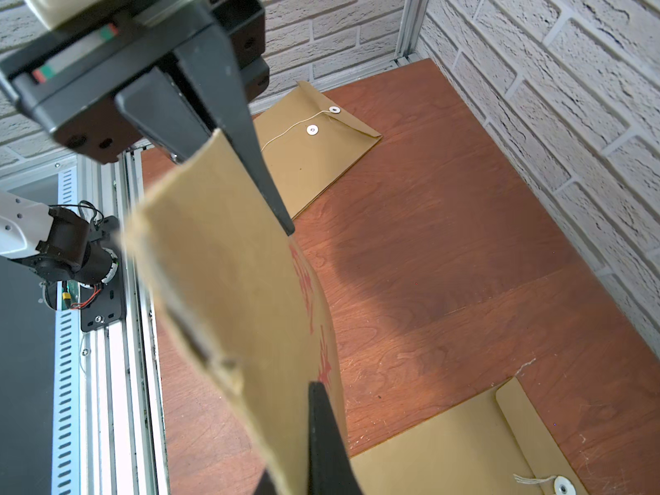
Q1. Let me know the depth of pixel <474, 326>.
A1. It's roughly 44.1 centimetres from the lens.

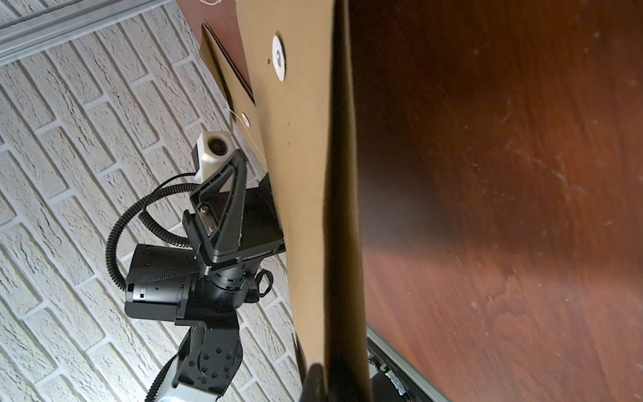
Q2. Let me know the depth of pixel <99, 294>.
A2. It's roughly 63.2 centimetres from the lens.

